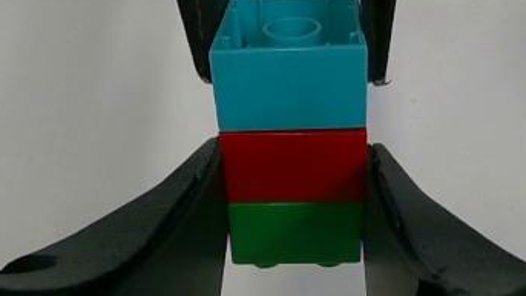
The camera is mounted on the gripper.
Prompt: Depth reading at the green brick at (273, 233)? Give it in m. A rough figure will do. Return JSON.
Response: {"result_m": 0.14}

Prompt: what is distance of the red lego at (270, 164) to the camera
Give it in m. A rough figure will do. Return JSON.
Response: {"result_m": 0.13}

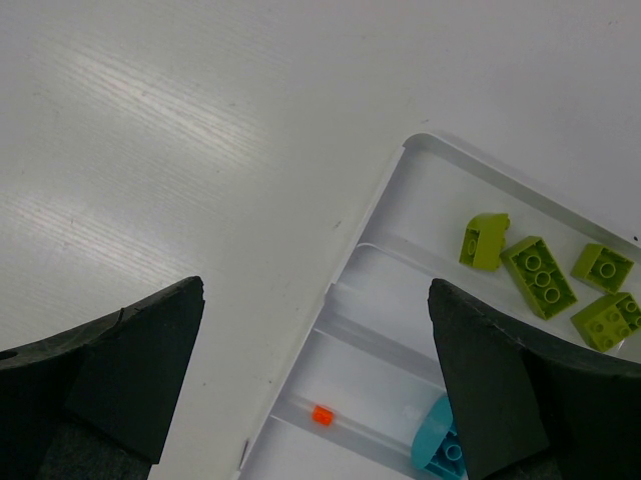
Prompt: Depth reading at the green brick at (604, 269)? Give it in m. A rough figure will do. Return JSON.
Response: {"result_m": 0.33}

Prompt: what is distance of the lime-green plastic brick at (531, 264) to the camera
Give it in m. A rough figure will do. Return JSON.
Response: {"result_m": 0.33}

